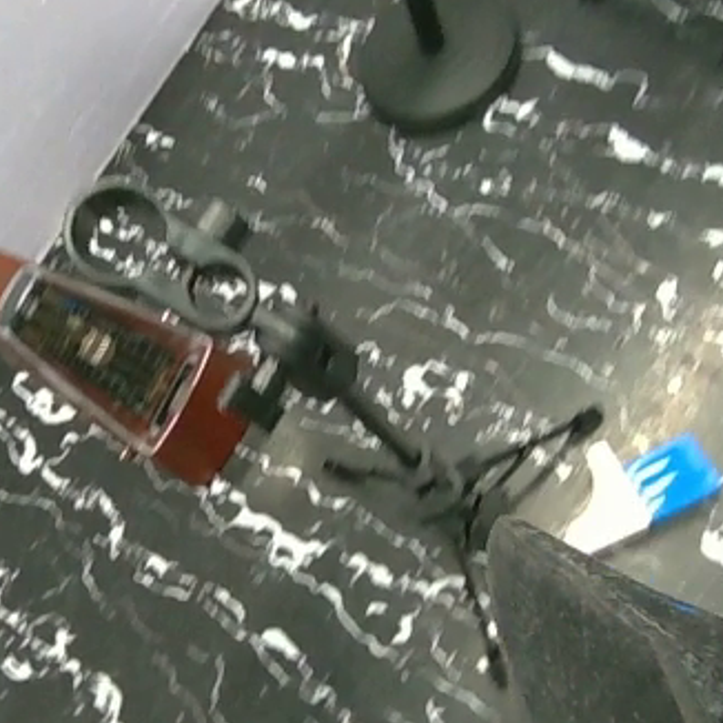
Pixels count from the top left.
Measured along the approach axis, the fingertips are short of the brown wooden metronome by 273 millimetres.
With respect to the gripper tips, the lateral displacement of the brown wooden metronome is 54 millimetres left.
